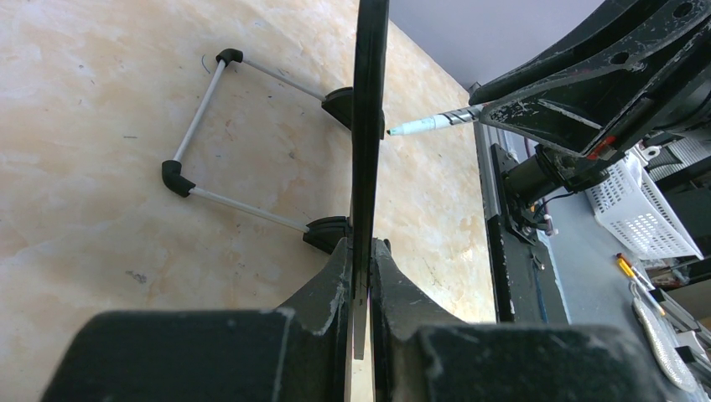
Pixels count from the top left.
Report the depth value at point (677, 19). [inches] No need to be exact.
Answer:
7 inches
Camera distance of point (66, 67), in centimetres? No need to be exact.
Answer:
22 centimetres
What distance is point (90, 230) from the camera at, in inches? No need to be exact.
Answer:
7 inches
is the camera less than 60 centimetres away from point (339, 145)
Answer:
yep
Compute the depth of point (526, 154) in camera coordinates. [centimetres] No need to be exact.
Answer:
73 centimetres
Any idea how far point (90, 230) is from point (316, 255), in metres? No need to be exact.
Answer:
0.14 metres
